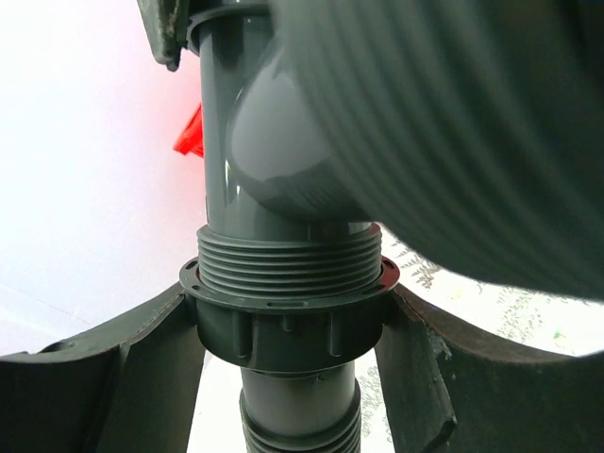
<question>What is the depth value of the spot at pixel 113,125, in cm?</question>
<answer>Approximately 62 centimeters</answer>
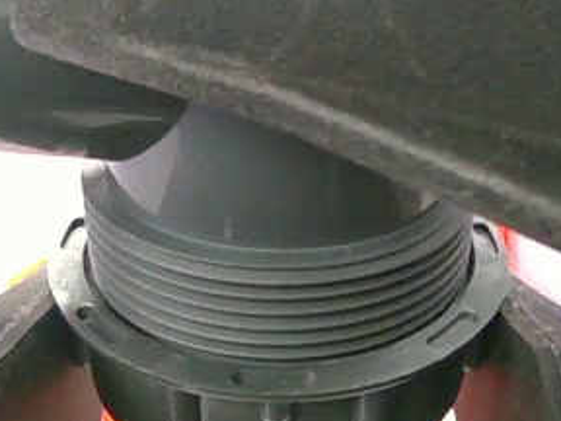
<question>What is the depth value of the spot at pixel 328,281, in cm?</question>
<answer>Approximately 9 centimeters</answer>
